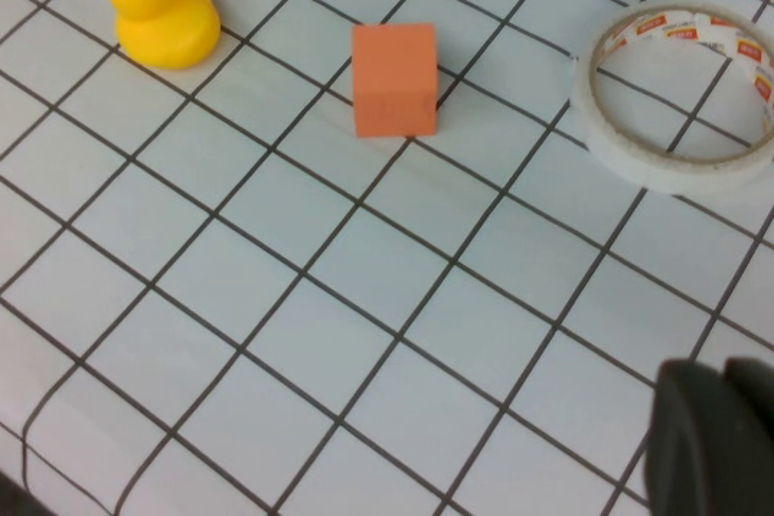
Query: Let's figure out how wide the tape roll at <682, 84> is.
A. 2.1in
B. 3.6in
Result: B. 3.6in
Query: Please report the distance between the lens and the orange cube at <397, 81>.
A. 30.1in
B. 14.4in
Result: B. 14.4in
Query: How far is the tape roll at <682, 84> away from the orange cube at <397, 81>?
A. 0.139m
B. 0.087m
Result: A. 0.139m
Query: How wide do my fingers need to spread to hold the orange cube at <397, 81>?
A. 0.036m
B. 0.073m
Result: A. 0.036m
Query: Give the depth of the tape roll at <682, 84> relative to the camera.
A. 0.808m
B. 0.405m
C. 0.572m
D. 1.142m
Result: B. 0.405m
